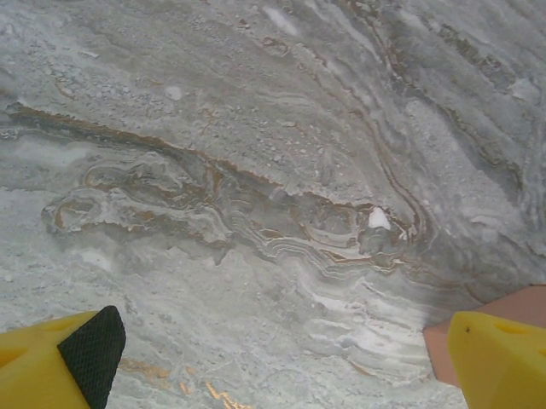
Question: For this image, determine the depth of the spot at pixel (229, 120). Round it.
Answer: The spot at pixel (229, 120) is at a depth of 23 cm.

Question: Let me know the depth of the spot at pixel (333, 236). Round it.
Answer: The camera's distance to the spot at pixel (333, 236) comes out to 25 cm.

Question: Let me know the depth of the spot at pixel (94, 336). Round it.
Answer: The image puts the spot at pixel (94, 336) at a depth of 8 cm.

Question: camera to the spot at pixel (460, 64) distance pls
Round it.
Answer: Seen from the camera, the spot at pixel (460, 64) lies at a depth of 36 cm.

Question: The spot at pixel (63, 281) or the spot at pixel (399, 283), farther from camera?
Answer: Of the spot at pixel (63, 281) and the spot at pixel (399, 283), the one with the larger depth is the spot at pixel (399, 283).

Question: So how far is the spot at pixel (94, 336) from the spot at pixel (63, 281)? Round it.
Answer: Between the spot at pixel (94, 336) and the spot at pixel (63, 281), the distance is 12 cm.

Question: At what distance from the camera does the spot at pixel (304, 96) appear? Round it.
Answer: The z-distance from the camera to the spot at pixel (304, 96) is 26 cm.

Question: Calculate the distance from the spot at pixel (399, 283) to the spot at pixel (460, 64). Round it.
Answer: The straight-line distance between the spot at pixel (399, 283) and the spot at pixel (460, 64) is 25 cm.

